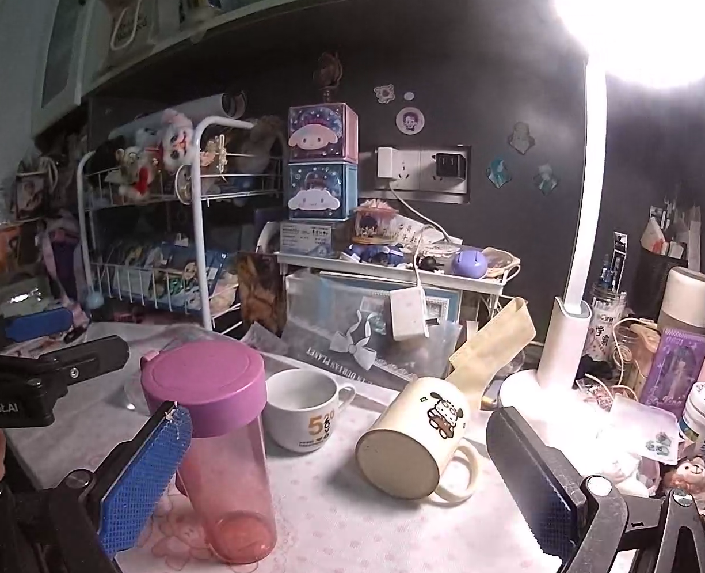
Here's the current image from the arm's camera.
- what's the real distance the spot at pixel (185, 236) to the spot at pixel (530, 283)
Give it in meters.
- 0.629 meters
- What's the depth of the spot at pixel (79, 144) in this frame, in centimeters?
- 66.9 centimeters
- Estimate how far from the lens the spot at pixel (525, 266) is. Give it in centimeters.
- 55.5 centimeters
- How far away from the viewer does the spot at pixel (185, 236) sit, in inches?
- 24.3 inches
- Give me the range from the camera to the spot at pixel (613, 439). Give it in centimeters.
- 27.8 centimeters
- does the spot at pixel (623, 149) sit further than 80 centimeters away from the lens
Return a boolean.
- False
